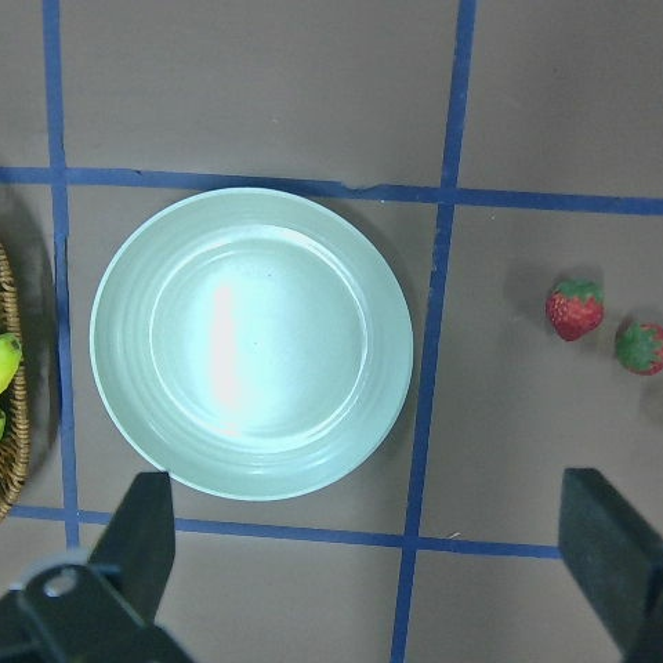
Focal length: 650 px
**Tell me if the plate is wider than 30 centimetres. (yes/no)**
No

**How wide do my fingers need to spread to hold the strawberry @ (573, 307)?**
~3.1 centimetres

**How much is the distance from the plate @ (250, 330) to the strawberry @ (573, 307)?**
~19.4 centimetres

